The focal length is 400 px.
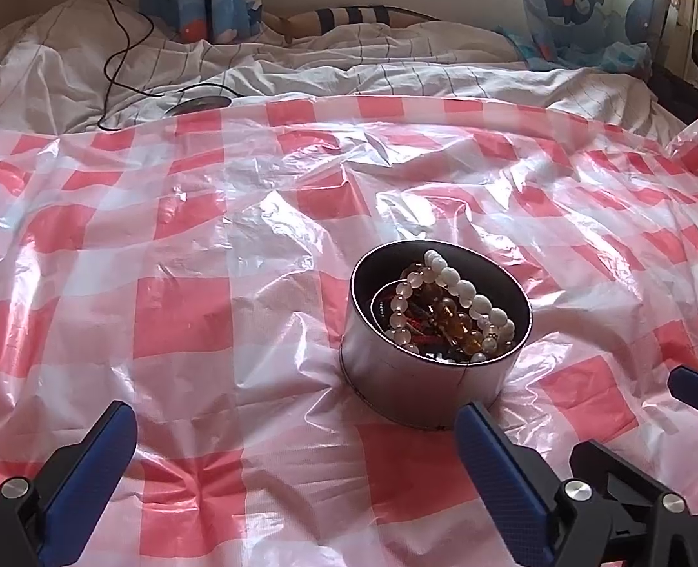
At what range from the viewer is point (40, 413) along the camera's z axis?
0.152m

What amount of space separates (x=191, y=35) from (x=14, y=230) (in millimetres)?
590

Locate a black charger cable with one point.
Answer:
(118,60)

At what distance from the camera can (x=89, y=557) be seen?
112 millimetres

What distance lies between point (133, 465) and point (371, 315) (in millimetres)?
140

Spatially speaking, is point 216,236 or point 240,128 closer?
point 216,236

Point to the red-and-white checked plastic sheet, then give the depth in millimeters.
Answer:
[180, 326], 203 millimeters

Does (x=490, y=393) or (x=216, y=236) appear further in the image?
(x=216, y=236)

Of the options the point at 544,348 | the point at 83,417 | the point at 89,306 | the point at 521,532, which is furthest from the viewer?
the point at 544,348

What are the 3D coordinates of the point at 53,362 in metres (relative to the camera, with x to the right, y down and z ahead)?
(-0.159, 0.043, 0.170)

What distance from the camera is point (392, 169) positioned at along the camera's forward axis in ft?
1.179

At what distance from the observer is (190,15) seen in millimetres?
605

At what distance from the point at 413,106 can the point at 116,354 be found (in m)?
0.442

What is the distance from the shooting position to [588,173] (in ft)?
1.531

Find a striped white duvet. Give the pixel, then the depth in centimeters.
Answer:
[37,60], 38.3 centimeters

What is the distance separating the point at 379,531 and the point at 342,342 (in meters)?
0.103

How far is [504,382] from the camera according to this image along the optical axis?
7.60 inches

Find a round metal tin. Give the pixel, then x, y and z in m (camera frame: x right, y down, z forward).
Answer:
(426, 377), at (0.034, 0.040, 0.168)

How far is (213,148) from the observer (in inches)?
15.22

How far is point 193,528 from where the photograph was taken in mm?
142

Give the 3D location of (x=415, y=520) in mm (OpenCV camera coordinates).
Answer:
(32, 101, 149)
